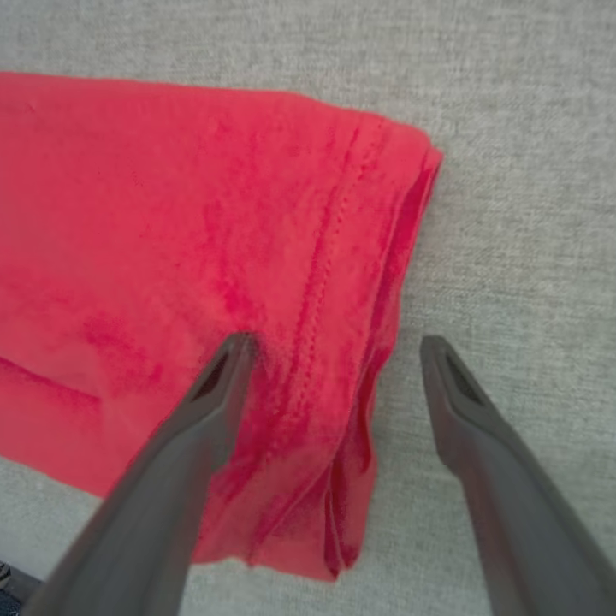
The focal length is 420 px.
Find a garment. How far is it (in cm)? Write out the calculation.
Pixel: (41, 228)
Opposite edges: (34, 467), (114, 80)
Span in the image = sqrt((114 - 34)**2 + (467 - 80)**2) = 395 px
Real span ~ 13.9 cm
Distance = focal length * real span / span in the image = 420 * 13.9 / 395 = 14.8 cm
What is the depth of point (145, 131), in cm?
12.3
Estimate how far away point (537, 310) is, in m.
0.104
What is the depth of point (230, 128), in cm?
11.3
